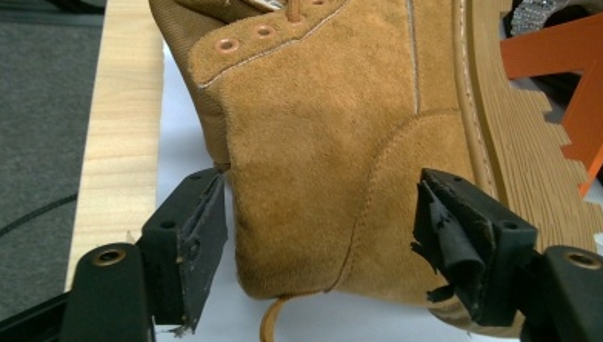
- What is the direct line distance between the spot at pixel column 391, row 157 and the spot at pixel column 386, row 325 in centimeters? Leave out the unit.
= 10.4
- what depth is the spot at pixel column 386, row 325 at
Answer in centimeters. Leave out the unit.
= 17.7
- Give an estimate of the distance between the spot at pixel column 469, row 91 and the spot at pixel column 396, row 83. Answer in centimeters. Leave out the unit.
= 3.4
- What's the camera depth reading for the spot at pixel column 391, row 157 in centimeters? Leave out the unit.
= 12.1
- Depth reading at the spot at pixel column 396, row 83 in centimeters? Leave out the unit.
= 13.4
- Where along the depth axis is the spot at pixel column 323, row 288, counting from the camera in centimeters? Leave out the unit.
= 12.6
- Can you tell how far the spot at pixel column 428, row 57 is from the camera in centimeters? Leave out the unit.
= 14.1
- What distance separates the spot at pixel column 551, row 173 from the camera in centimeters? Leave out the unit.
= 13.1
